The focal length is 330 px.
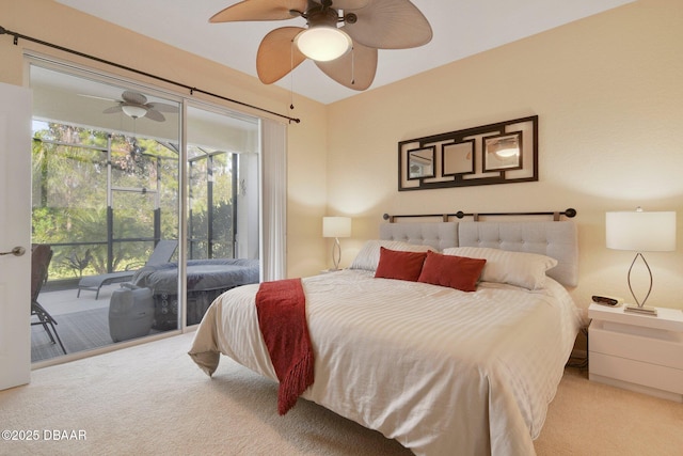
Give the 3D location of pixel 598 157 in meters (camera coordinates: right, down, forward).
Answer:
(2.09, -0.57, 2.67)

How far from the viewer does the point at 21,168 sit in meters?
2.30

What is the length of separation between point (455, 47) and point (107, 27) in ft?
10.2

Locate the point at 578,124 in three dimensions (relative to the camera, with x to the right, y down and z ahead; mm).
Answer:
(1988, -867, 2752)

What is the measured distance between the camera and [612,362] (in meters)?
2.26

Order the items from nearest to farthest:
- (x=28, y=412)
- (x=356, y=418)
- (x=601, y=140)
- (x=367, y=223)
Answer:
(x=356, y=418) → (x=28, y=412) → (x=601, y=140) → (x=367, y=223)

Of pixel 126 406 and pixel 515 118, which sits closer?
pixel 126 406

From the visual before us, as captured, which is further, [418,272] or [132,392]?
[418,272]

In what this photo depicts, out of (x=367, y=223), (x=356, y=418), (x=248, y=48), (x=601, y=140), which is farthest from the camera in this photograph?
(x=367, y=223)

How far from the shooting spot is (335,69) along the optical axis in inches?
91.6

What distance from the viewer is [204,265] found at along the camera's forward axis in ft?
11.6

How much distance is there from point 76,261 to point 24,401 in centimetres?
105

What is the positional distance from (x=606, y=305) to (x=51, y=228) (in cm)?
427

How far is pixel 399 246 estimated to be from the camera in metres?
3.36

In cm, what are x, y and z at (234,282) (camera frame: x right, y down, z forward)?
(-124, 63, 380)

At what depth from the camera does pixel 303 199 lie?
4.41 meters

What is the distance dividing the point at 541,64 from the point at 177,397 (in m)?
3.91

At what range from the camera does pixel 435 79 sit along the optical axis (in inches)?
142

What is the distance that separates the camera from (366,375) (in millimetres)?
1488

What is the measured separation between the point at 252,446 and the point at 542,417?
1.35m

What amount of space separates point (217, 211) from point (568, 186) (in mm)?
3424

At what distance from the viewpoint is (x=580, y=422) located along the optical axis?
1863 millimetres

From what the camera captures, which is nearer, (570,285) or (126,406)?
(126,406)
